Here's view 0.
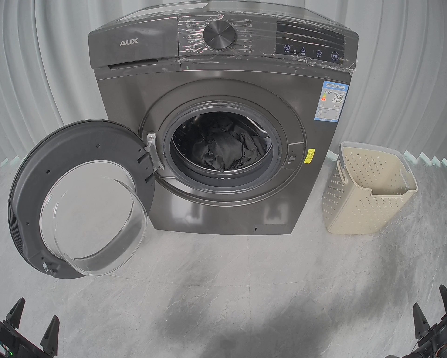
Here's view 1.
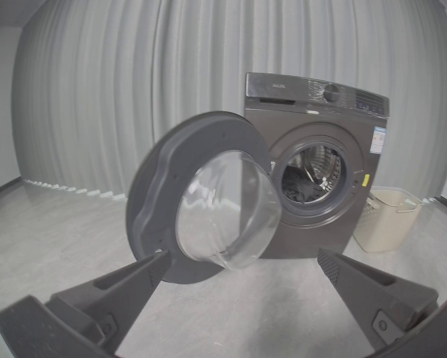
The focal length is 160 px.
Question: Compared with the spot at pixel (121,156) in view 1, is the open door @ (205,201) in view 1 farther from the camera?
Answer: no

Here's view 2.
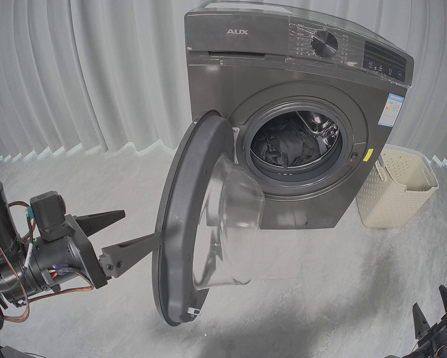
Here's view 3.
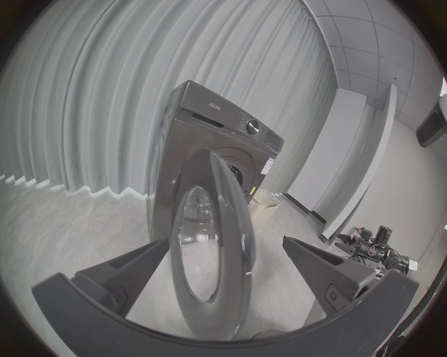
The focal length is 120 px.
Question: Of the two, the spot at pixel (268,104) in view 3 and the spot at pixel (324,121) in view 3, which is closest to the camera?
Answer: the spot at pixel (268,104) in view 3

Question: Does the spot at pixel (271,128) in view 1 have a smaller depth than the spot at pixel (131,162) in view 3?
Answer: yes

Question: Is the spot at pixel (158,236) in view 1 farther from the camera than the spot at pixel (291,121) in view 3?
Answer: no

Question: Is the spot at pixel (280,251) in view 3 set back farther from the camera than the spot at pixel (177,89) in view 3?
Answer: yes

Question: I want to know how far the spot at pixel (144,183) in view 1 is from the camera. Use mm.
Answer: 244 mm

